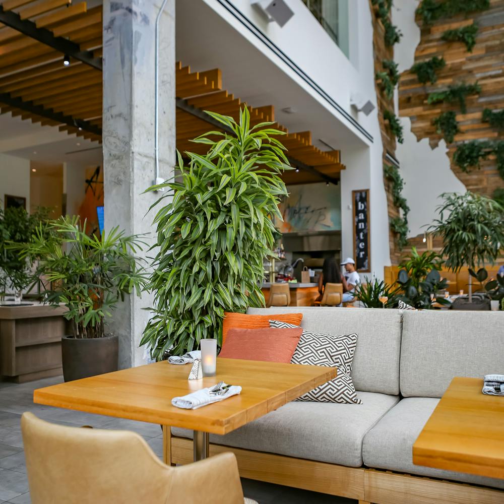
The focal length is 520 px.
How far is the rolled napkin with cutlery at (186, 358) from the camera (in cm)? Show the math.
Edge pixels: (168, 361), (201, 353)
Actual span ~ 14.5 cm
Apparent span = sqrt((201 - 168)**2 + (361 - 353)**2) = 34 px
Depth = focal length * actual span / apparent span = 520 * 14.5 / 34 = 221.8 cm
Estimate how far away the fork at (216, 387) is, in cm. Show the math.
Edge pixels: (210, 392), (223, 383)
Actual span ~ 4.9 cm
Apparent span = sqrt((223 - 210)**2 + (392 - 383)**2) = 16 px
Depth = focal length * actual span / apparent span = 520 * 4.9 / 16 = 159.2 cm
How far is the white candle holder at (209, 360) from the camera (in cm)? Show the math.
Edge pixels: (208, 338), (209, 376)
Actual span ~ 13.9 cm
Apparent span = sqrt((209 - 208)**2 + (376 - 338)**2) = 38 px
Depth = focal length * actual span / apparent span = 520 * 13.9 / 38 = 190.2 cm
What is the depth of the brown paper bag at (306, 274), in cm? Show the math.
Edge pixels: (305, 266), (305, 283)
Actual span ~ 33.9 cm
Apparent span = 283 - 266 = 17 px
Depth = focal length * actual span / apparent span = 520 * 33.9 / 17 = 1036.9 cm
